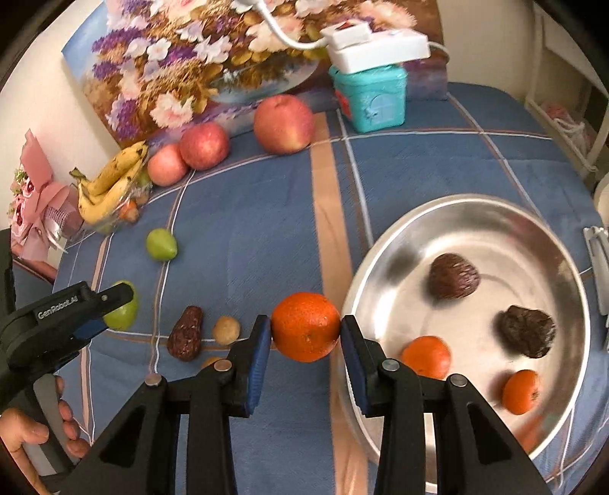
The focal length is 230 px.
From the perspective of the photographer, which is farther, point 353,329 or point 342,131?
point 342,131

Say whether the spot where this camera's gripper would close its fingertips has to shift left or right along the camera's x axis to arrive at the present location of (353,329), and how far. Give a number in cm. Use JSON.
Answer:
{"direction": "right", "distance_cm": 2.1}

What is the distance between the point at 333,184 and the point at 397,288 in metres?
0.12

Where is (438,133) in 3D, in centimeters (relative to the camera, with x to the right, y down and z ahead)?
(17.2, -16.3, 22.9)

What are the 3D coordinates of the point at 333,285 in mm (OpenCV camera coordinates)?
(24, 20, 191)

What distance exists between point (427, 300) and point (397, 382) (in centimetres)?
12.0

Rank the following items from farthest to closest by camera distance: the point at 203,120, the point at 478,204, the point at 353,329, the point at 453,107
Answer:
the point at 203,120 > the point at 453,107 > the point at 478,204 > the point at 353,329

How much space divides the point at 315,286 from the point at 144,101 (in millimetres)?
404

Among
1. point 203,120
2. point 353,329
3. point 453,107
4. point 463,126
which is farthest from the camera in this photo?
point 203,120

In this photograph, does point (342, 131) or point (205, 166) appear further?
point (205, 166)

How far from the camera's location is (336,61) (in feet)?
0.61

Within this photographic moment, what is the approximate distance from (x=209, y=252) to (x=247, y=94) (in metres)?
0.24

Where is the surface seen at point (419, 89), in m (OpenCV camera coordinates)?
(0.177, -0.263, 0.251)

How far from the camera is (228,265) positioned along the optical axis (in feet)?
0.75

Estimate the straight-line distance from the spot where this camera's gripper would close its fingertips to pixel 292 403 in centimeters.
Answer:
8.4

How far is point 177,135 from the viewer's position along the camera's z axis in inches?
12.62

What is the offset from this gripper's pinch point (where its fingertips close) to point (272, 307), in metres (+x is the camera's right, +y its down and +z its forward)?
(-0.028, 0.004, 0.069)

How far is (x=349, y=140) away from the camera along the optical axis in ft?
0.84

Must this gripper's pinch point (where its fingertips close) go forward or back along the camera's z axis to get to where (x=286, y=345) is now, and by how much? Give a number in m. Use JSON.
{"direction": "back", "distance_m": 0.019}

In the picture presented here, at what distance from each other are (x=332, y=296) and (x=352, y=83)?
0.22 meters

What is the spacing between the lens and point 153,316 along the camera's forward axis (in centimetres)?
23.3

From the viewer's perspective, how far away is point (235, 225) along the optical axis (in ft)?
0.80

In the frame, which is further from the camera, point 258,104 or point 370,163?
point 258,104

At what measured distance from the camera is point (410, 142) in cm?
23.1

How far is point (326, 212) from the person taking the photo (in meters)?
0.22

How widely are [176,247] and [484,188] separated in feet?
1.17

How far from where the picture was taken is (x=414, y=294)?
16.9 cm
